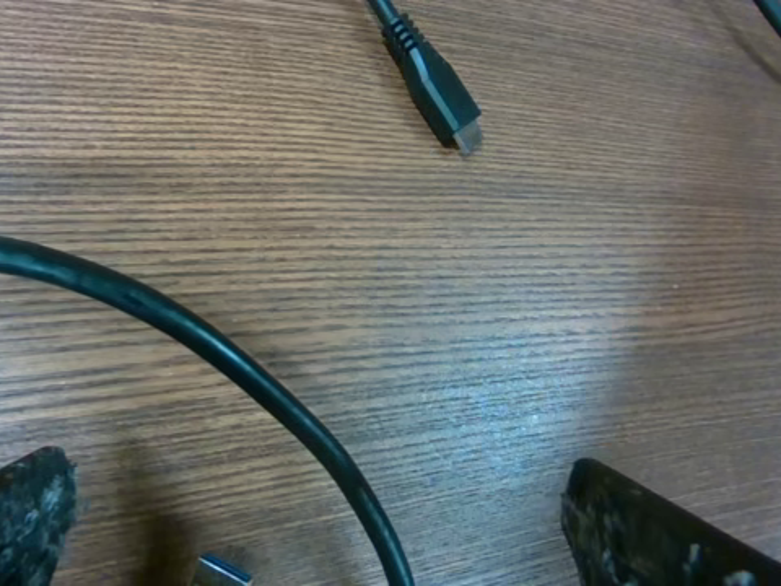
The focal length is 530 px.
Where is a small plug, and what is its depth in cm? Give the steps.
Location: (449, 111)
Edge pixels: (413, 99), (454, 71)
Apparent span = sqrt((454 - 413)**2 + (99 - 71)**2) = 50 px
Real span ~ 1.4 cm
Depth = focal length * real span / apparent span = 530 * 1.4 / 50 = 14.8 cm
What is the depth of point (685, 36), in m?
0.22
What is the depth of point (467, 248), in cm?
16.0
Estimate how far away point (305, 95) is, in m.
0.15
